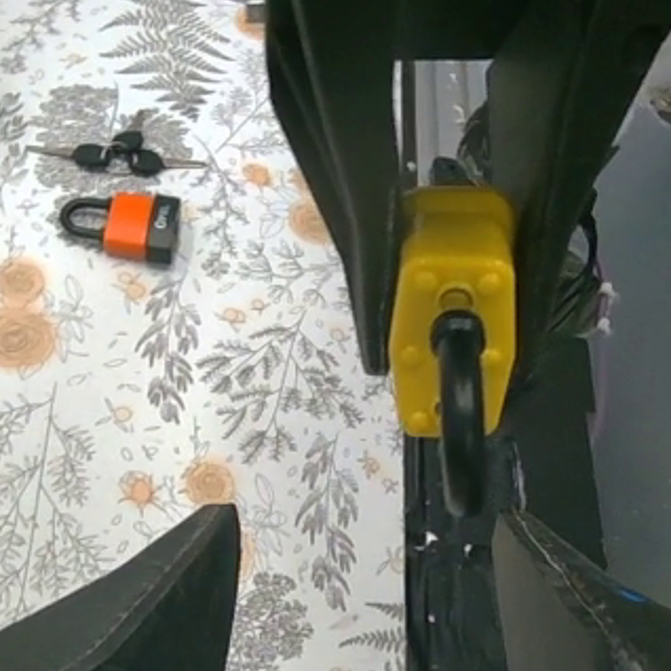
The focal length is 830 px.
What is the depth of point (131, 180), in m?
0.557
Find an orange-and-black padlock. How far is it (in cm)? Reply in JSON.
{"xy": [133, 224], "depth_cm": 51.3}
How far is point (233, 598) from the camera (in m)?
0.141
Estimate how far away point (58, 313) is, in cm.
48.9
